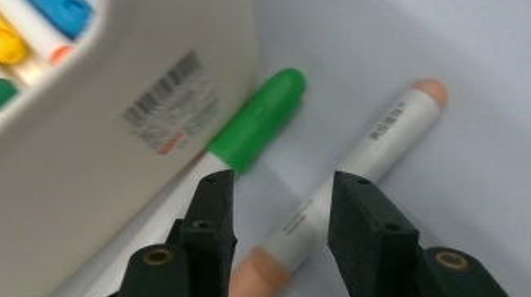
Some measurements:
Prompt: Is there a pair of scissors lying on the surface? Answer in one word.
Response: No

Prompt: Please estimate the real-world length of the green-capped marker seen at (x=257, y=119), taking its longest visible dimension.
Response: around 1.8 inches

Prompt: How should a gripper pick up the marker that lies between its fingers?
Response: Close the fingers gently around the middle of its barrel and lift it straight up.

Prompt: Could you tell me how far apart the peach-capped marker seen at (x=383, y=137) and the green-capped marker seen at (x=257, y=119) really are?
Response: around 1.8 inches

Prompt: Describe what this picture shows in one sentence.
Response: Two black gripper fingers reach toward a white marker with peach-coloured ends on a pale surface, next to a green-capped marker and a light-coloured bin holding colourful items.

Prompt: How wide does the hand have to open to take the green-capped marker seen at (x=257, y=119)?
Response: around 0.7 inches

